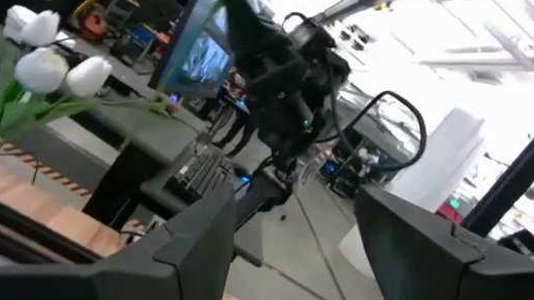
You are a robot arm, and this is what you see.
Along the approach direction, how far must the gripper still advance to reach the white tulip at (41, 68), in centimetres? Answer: Depth-wise, along the approach, the white tulip at (41, 68) lies in front of the fingers by 19.7cm.
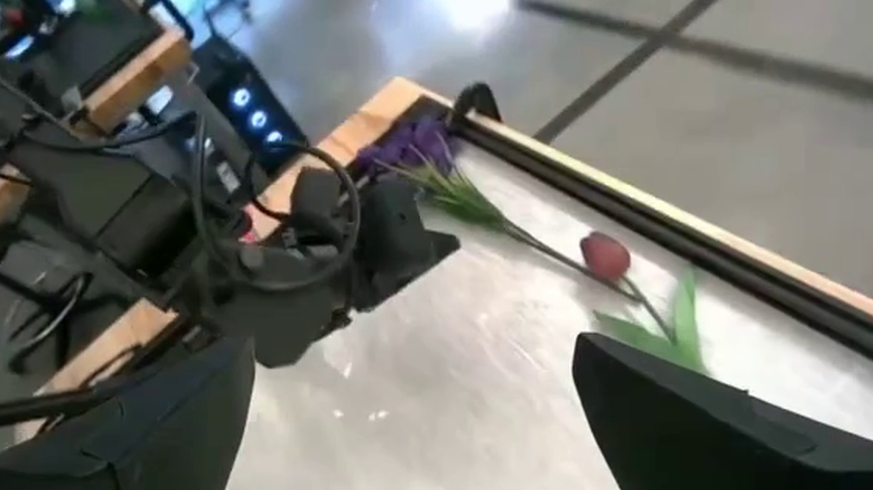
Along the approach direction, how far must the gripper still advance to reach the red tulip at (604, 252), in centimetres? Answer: Depth-wise, along the approach, the red tulip at (604, 252) lies in front of the fingers by 32.0cm.
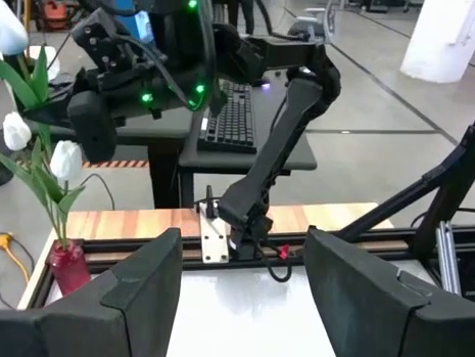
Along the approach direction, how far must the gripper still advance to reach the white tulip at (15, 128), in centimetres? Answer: Depth-wise, along the approach, the white tulip at (15, 128) lies in front of the fingers by 32.3cm.
